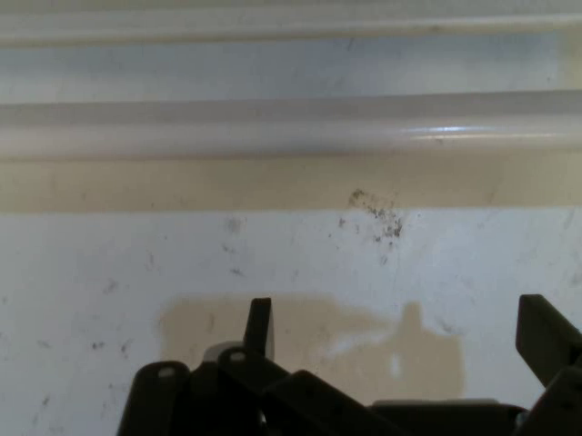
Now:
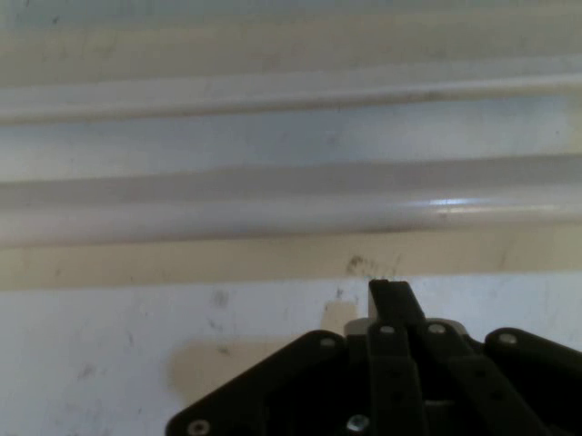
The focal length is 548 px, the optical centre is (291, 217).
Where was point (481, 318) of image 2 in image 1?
[468, 248]
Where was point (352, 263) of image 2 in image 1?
[354, 196]
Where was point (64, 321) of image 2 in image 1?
[89, 241]
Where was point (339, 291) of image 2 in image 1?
[342, 220]
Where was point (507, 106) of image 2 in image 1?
[505, 53]
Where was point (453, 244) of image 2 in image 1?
[447, 181]
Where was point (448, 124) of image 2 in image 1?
[449, 68]
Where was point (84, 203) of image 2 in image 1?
[124, 122]
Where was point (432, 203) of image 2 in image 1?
[430, 129]
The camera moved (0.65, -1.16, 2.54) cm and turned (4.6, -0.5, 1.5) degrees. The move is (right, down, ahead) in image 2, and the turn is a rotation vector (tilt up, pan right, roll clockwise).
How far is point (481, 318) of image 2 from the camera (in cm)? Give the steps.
Match in image 1: (468, 248)
Lens distortion: small
Without the rotation = (468, 248) rotated by (-4.6, 0.5, -1.5) degrees = (476, 288)
Parallax in y = 288 - 318 = -30 px
Pixels from centre = 288 - 217 = 71 px
Depth = (focal length × move down - pixels from centre × move ahead) / parallax = (548 × (-1.16) - 71 × 2.54) / (-30) = (-635.68 - 180.34) / (-30) = -816.02 / (-30) = 27.2 cm
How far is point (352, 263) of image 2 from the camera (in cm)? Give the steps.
Match in image 1: (354, 196)
Lens distortion: small
Without the rotation = (354, 196) rotated by (-4.6, 0.5, -1.5) degrees = (359, 238)
Parallax in y = 238 - 263 = -25 px
Pixels from centre = 238 - 217 = 21 px
Depth = (focal length × move down - pixels from centre × move ahead) / parallax = (548 × (-1.16) - 21 × 2.54) / (-25) = (-635.68 - 53.34) / (-25) = -689.02 / (-25) = 27.6 cm
